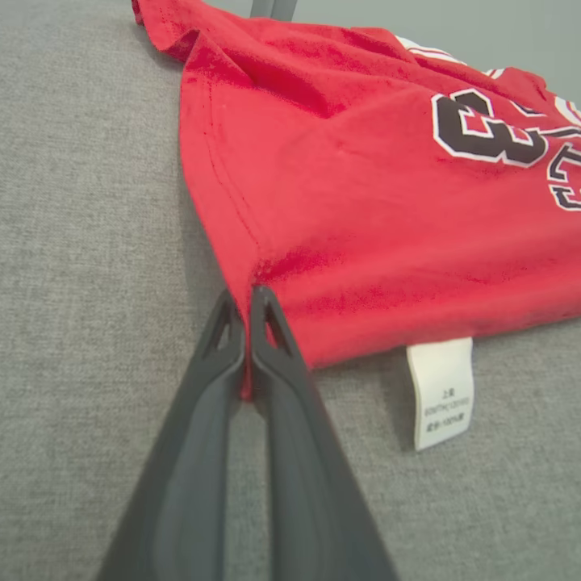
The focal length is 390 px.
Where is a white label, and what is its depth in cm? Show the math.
Position in the image: (437, 360)
Edge pixels: (439, 343), (447, 439)
Size in pixels = √((447 − 439)² + (439 − 343)²) = 96 px
Actual size ≈ 3.3 cm
Distance = focal length × actual size / size in pixels = 390 × 3.3 / 96 = 13.4 cm
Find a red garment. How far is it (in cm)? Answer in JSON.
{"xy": [415, 192], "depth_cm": 20.0}
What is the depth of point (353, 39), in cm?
29.4
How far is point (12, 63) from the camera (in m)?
0.200
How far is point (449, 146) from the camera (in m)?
0.220
